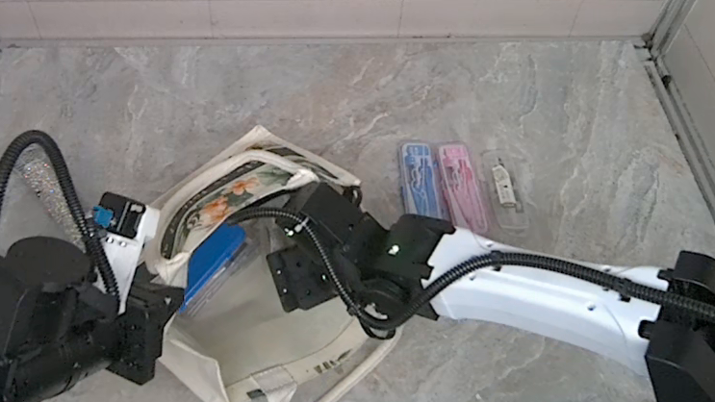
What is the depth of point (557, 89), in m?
1.144
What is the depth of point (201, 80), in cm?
115.9
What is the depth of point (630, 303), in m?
0.480
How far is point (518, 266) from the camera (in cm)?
53.9
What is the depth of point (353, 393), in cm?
83.9
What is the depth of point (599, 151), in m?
1.067
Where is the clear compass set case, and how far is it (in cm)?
(505, 188), 100.9 cm
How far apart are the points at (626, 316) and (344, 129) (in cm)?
64.5
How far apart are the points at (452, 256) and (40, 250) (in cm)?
31.4
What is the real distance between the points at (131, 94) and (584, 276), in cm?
79.8
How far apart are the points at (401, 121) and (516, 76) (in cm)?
21.8
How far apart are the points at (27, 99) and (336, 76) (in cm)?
49.7
